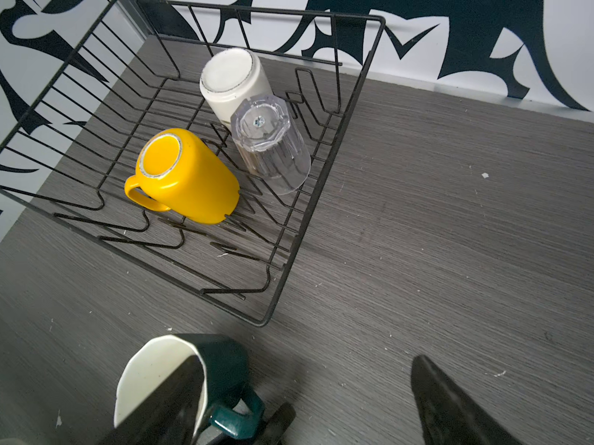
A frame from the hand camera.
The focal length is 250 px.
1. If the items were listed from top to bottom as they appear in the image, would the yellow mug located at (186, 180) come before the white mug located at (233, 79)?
no
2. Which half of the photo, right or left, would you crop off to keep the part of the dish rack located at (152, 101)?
right
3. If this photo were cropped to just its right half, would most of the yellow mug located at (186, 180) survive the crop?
no
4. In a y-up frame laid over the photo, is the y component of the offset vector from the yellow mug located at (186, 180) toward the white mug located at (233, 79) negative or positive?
positive
